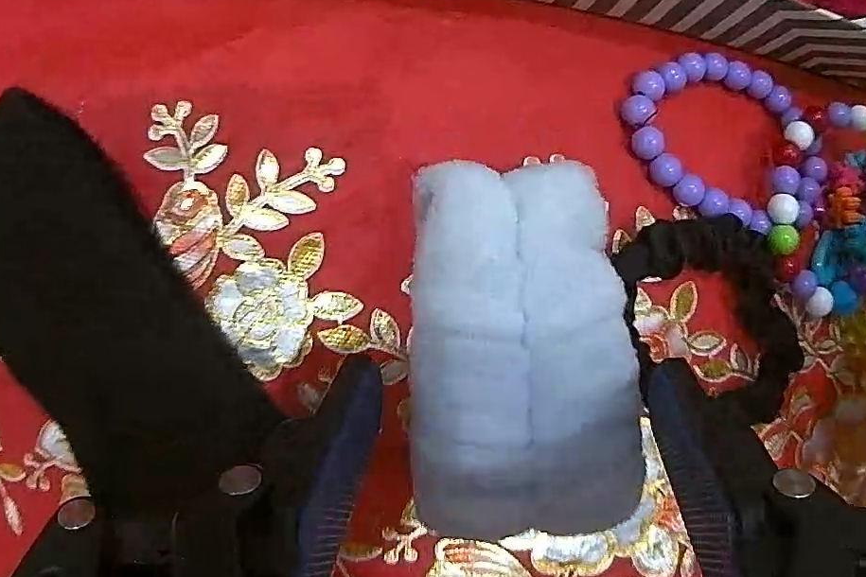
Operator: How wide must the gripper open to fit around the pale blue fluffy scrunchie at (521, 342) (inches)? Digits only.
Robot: 1.8
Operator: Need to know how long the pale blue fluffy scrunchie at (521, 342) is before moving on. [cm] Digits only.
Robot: 7.6
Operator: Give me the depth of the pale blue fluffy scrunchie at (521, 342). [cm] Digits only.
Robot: 11.1
